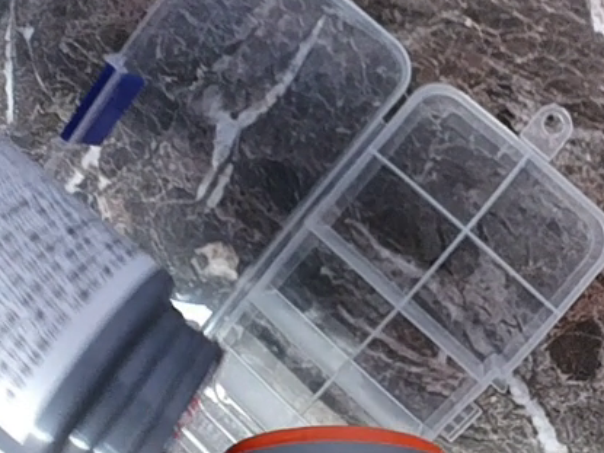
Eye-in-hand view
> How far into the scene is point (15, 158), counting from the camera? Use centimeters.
~8.6 centimeters.
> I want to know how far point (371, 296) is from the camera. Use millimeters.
~140 millimeters.
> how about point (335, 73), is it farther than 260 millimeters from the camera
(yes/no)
No.
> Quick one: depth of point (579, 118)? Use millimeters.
~122 millimeters.
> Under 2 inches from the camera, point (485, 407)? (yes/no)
No.
